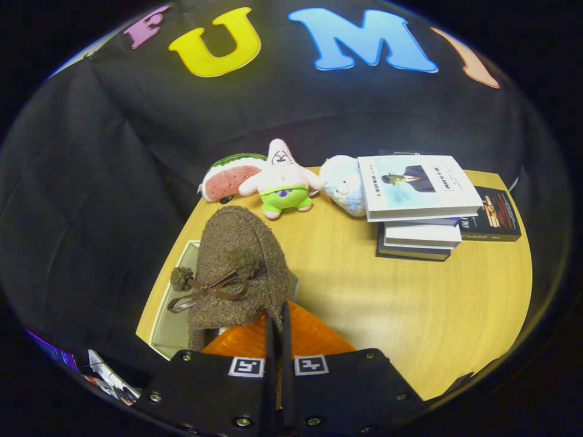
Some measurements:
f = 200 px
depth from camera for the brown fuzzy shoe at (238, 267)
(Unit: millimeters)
128 millimeters.
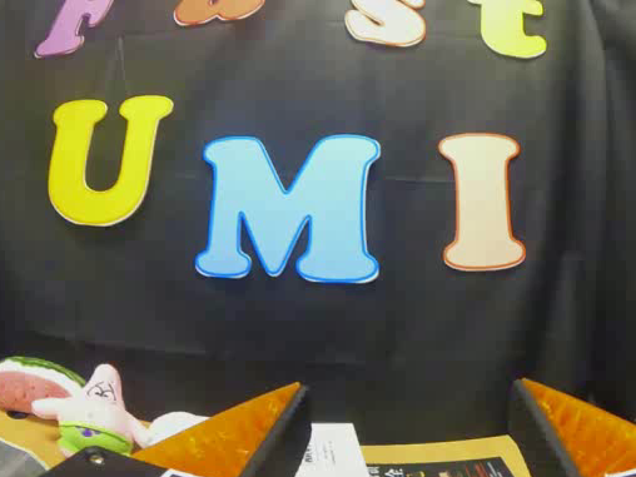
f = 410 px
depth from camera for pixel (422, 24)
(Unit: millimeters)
769 millimeters.
